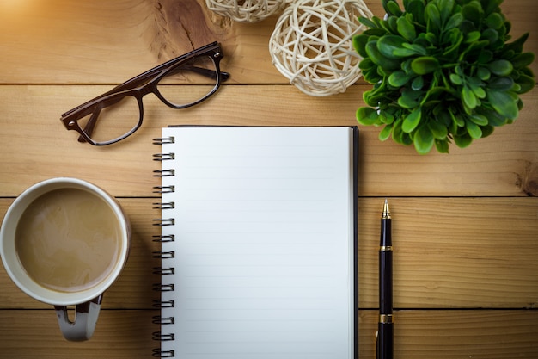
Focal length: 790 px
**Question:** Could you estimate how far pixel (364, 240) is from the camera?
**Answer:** Approximately 634 millimetres

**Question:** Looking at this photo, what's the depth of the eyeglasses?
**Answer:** Approximately 635 millimetres

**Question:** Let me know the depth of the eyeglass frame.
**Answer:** Approximately 631 millimetres

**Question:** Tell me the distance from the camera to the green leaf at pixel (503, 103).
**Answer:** Approximately 502 millimetres

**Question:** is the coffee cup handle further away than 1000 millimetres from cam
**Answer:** No

